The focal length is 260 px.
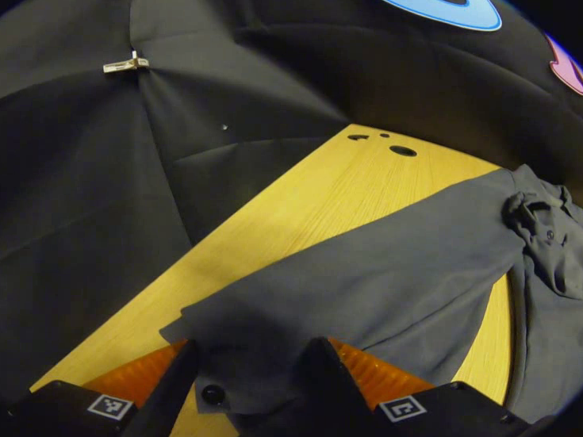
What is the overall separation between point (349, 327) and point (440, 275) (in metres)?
0.10

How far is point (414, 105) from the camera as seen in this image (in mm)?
441

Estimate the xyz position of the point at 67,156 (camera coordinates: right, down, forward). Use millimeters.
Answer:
(-392, -141, 311)

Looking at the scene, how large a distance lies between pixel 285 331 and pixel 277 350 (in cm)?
1.5

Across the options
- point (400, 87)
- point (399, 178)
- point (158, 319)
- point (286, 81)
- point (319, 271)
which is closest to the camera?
point (158, 319)

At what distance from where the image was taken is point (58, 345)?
1.053 feet

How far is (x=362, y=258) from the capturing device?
0.680 ft

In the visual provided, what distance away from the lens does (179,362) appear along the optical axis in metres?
0.10

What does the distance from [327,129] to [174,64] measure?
15.02 inches

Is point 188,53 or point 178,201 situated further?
point 178,201

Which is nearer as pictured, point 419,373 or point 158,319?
point 419,373

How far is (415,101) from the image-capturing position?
431 millimetres

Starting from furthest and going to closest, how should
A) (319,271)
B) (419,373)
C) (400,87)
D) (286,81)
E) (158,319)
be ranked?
(286,81), (400,87), (319,271), (158,319), (419,373)

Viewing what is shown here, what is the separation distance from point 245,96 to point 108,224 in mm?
422

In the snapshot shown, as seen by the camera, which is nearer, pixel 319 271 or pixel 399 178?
pixel 319 271

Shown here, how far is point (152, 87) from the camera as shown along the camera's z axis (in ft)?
1.30

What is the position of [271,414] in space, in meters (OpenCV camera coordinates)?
(-0.007, 0.124, 0.102)

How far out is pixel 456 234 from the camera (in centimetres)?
24.1

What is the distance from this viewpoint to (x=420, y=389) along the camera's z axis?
0.08m

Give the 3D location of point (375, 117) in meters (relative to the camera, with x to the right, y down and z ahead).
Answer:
(0.194, -0.259, 0.513)

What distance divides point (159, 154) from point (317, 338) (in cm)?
50.1

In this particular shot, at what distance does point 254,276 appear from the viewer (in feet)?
0.60

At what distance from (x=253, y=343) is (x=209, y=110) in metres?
0.51
